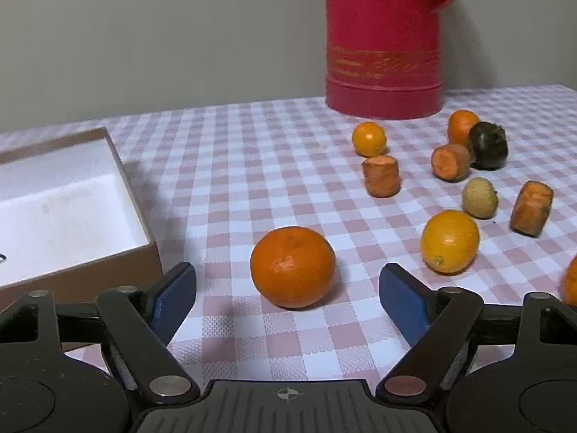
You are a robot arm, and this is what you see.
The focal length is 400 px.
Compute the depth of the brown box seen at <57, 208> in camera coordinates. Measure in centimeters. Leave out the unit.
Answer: 28.4
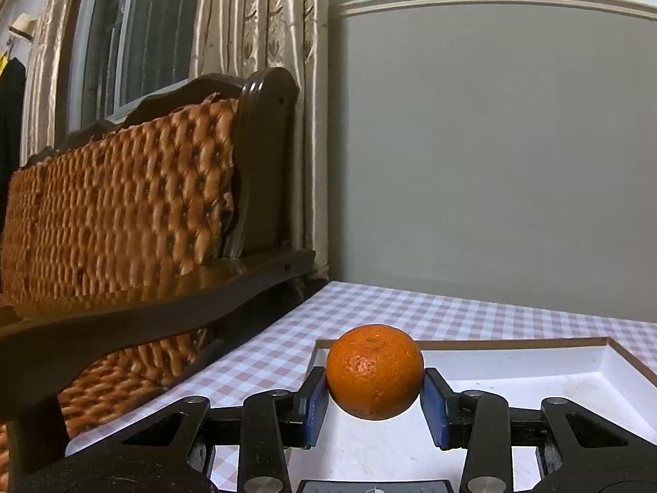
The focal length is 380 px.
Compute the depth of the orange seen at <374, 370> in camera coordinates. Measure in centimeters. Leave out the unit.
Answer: 13.4
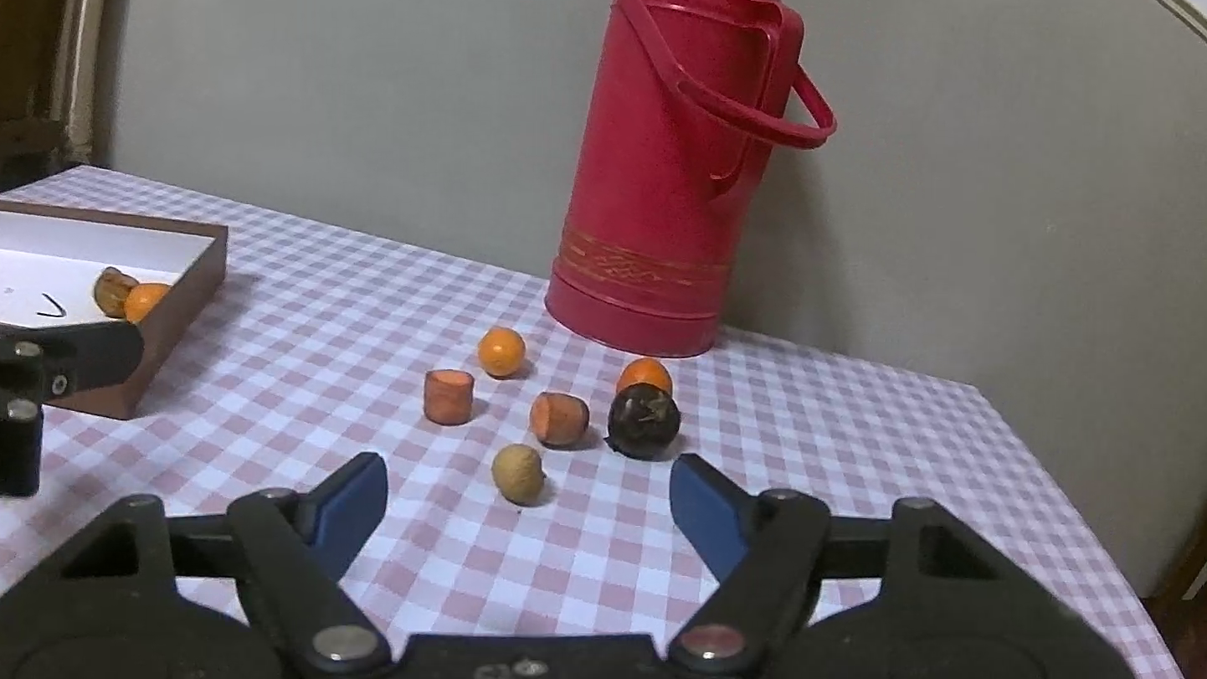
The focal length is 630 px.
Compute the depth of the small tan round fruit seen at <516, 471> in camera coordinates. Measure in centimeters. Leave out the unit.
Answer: 28.8
